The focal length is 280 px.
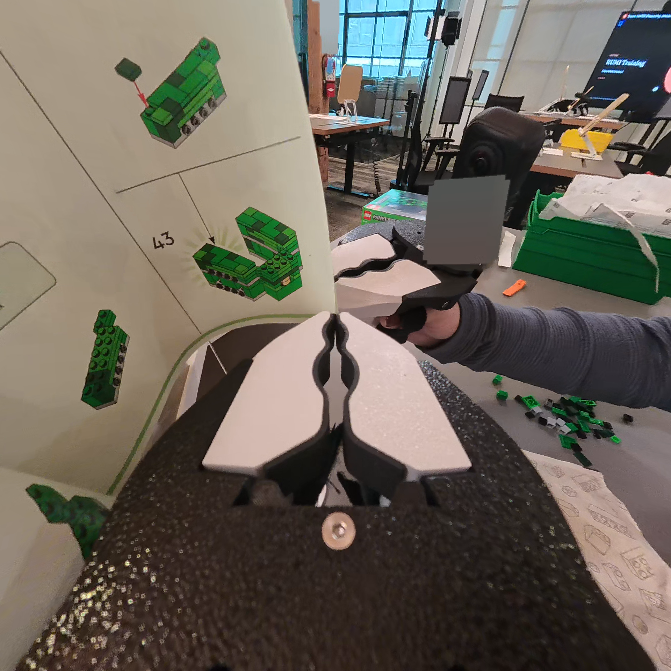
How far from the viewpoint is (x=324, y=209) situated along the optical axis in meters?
0.124

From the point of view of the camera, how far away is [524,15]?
16.249 feet

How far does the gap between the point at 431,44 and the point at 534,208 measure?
3455mm

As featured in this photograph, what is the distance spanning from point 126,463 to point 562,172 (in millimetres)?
2154

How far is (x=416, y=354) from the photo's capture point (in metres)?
0.430

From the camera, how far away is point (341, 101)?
2.389 meters

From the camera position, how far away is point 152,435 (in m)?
0.134

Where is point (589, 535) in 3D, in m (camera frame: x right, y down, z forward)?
(0.211, 0.167, 0.235)

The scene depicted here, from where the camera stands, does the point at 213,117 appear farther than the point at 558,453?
No

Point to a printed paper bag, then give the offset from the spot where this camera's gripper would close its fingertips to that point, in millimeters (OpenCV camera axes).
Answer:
(599, 544), offset (215, 180, 86)

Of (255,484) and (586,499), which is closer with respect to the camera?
(255,484)

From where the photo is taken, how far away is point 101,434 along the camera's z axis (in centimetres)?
11.2

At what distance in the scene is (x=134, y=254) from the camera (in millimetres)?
122

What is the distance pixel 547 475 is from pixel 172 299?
1.178ft

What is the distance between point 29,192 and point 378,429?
0.437 feet

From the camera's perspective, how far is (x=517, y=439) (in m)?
0.335

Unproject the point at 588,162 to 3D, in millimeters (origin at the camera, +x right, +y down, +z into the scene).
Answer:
(1565, -1068, 1740)

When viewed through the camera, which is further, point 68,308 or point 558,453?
point 558,453
